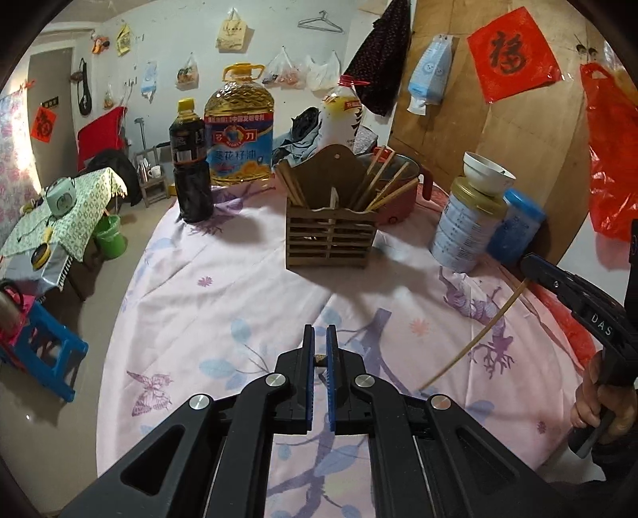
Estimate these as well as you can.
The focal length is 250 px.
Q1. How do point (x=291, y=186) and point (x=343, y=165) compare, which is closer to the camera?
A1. Point (x=291, y=186).

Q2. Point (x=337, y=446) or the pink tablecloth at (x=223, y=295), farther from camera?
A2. The pink tablecloth at (x=223, y=295).

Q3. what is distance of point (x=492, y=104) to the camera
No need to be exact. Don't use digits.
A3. Twenty inches.

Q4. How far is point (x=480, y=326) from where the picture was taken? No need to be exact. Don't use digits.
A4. Fifteen inches.

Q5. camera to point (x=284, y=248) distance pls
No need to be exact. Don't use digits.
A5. Eighteen inches.

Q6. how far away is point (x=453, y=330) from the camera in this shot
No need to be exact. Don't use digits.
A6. Fourteen inches.

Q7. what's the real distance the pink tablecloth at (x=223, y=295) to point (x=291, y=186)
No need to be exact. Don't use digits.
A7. Eight inches.

